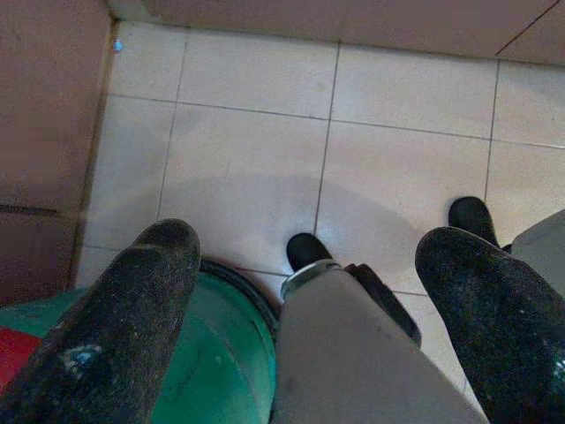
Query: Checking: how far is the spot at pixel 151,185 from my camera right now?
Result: 0.674 m
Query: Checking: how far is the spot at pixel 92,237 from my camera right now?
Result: 0.680 m
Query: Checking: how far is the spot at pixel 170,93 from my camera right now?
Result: 0.677 m
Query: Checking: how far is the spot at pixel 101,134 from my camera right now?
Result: 0.684 m
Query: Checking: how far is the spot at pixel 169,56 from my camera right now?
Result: 0.679 m
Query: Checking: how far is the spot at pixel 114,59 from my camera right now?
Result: 0.688 m
